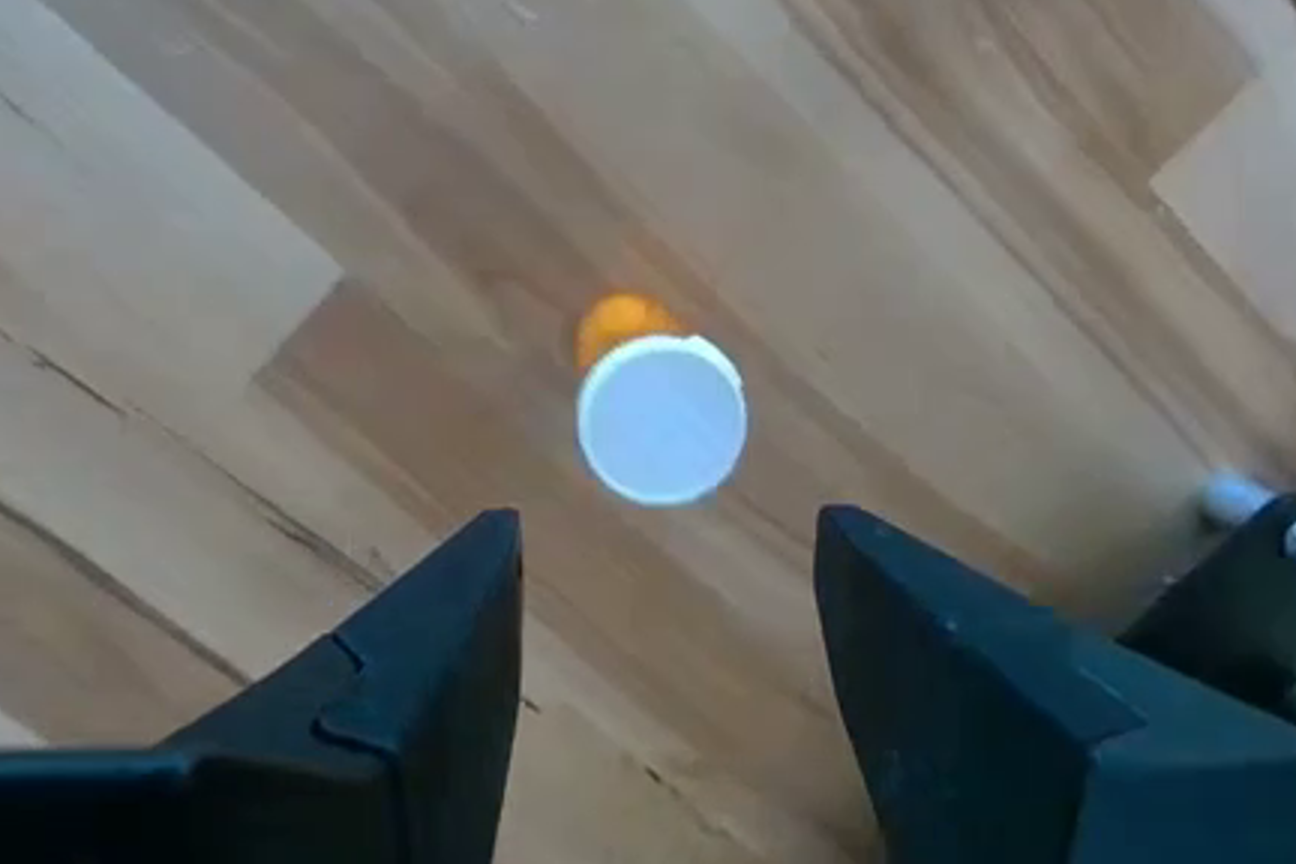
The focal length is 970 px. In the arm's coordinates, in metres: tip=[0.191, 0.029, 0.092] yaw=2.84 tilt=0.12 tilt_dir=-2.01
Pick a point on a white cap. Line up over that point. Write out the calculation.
White cap: at (664, 403)
Spot straight below the gripper: (655, 439)
Error right in the image ~ 0.001 m
Error up in the image ~ 0.006 m
Image right, in the arm's axes = (cos(yaw), sin(yaw)) = (cos(2.84), sin(2.84)) = (-0.955, 0.297)
Image up, in the arm's axes = (-sin(yaw), cos(yaw)) = (-0.297, -0.955)
Move = error right * image right + error up * image up = 0.001 * (-0.955, 0.297) + 0.006 * (-0.297, -0.955) = (-0.003, -0.005) m
Target = tip + move = (0.191, 0.029) + (-0.003, -0.005) = (0.188, 0.024) m
Distance to move = sqrt((-0.003)**2 + (-0.005)**2) = 0.006 m
Lined up to begin with (within 0.02 m)? 0.006 < 0.02, so yes
